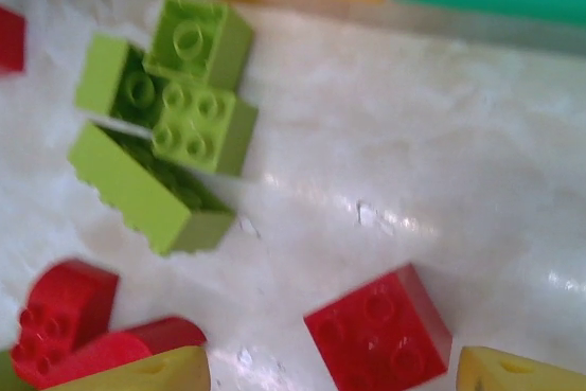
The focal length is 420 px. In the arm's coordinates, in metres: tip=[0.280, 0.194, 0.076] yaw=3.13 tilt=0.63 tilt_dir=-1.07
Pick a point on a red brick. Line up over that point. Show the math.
Red brick: pixel (377, 337)
Where the gripper would land: (363, 343)
Gap right in the image ≈ 0.004 m
Gap up in the image ≈ 0.002 m
Image right, in the arm's axes = (cos(yaw), sin(yaw)) = (cos(3.13), sin(3.13)) = (-1.000, 0.012)
Image up, in the arm's axes = (-sin(yaw), cos(yaw)) = (-0.012, -1.000)
Move = gap right · image right + gap up · image up = 0.004 · (-1.000, 0.012) + 0.002 · (-0.012, -1.000) = (-0.004, -0.002) m
Target = tip + move = (0.280, 0.194) + (-0.004, -0.002) = (0.276, 0.192) m
Distance to move = √((-0.004)² + (-0.002)²) = 0.004 m
Already lined up (within 0.02 m)? 0.004 < 0.02, so yes
